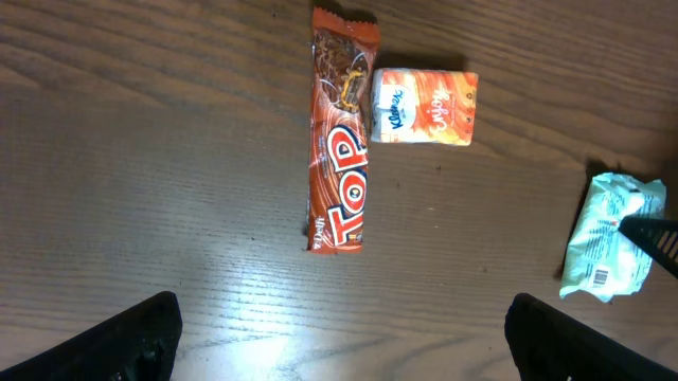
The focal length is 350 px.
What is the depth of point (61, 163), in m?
0.23
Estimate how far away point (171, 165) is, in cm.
24.8
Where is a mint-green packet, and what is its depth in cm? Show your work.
Position in the image: (608, 265)
Edges: (598, 298), (629, 176)
Size in pixels = √((629 - 598)² + (298 - 176)²) = 126 px
Physical size ≈ 12.1 cm
Distance from the camera = focal length × physical size / size in pixels = 350 × 12.1 / 126 = 33.6 cm
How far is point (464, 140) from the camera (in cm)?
25.3
